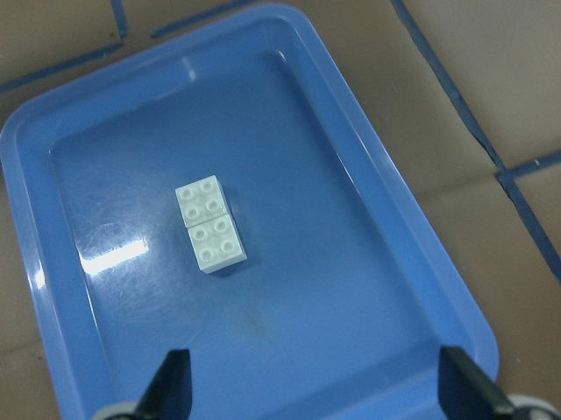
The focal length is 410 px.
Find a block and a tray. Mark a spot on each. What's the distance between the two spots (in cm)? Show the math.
Block: at (215, 240), depth ≈ 28.4 cm
Tray: at (328, 325), depth ≈ 27.8 cm
Gap in the image plane ≈ 9.8 cm
Depth gap = 28.4 - 27.8 = 0.6 cm
Distance = sqrt(gap in the image plane^2 + depth gap^2) = sqrt(9.8^2 + 0.6^2) = 9.8 cm
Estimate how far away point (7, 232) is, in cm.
32.5
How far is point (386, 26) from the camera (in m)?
0.35
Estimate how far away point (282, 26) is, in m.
0.33
